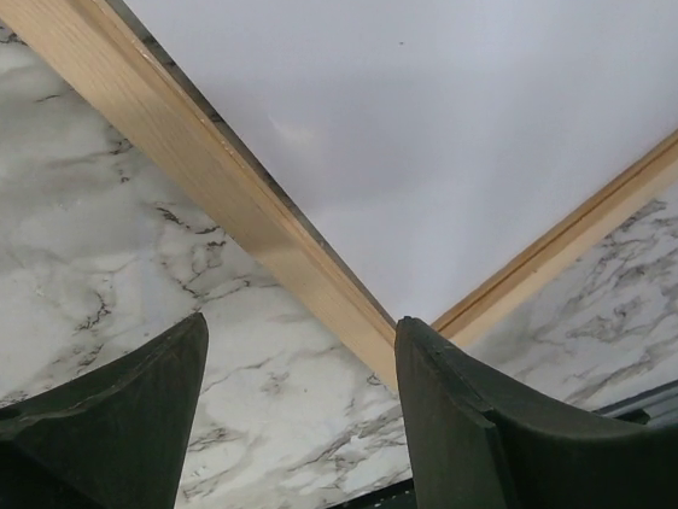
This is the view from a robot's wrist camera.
what is distance of the spot at (621,163) to the camera

approximately 25.1 cm

Next, the distance between the spot at (557,4) and the spot at (495,16).

approximately 2.9 cm

Is the distance from the camera to the spot at (557,4) smaller than the distance from the camera to the spot at (196,88)? Write 1 for yes and 0 for no.

0

